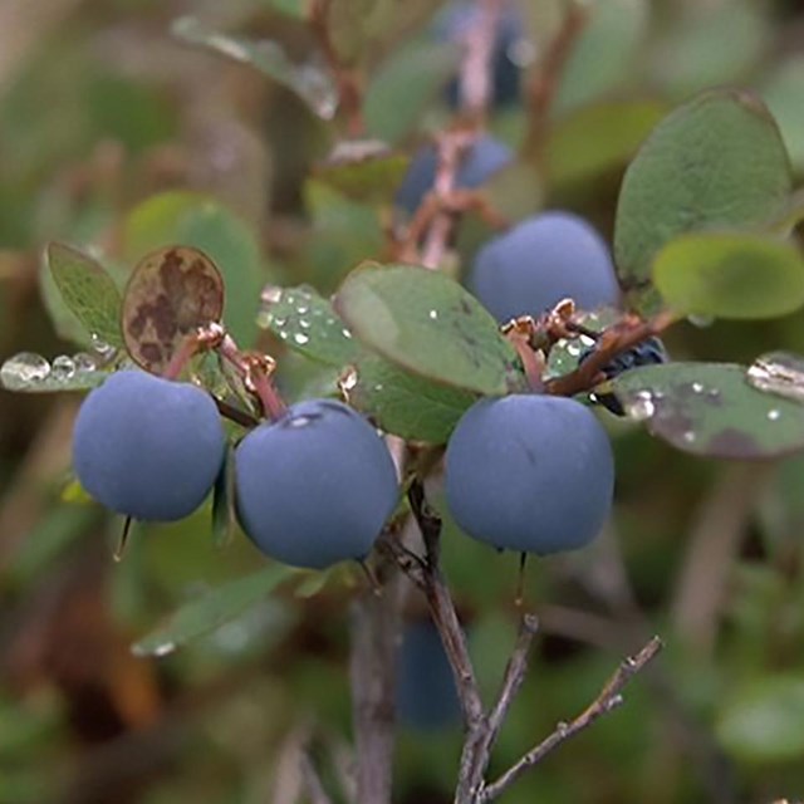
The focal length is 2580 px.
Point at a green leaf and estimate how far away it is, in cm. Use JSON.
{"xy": [697, 181], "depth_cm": 14.7}
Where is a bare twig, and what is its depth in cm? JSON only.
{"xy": [579, 721], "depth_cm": 14.3}
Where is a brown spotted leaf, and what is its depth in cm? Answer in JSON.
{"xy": [168, 303], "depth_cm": 14.5}
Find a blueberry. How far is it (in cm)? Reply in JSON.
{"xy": [314, 485], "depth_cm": 13.7}
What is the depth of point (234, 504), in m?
0.142
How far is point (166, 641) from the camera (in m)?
0.164
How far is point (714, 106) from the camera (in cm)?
14.5
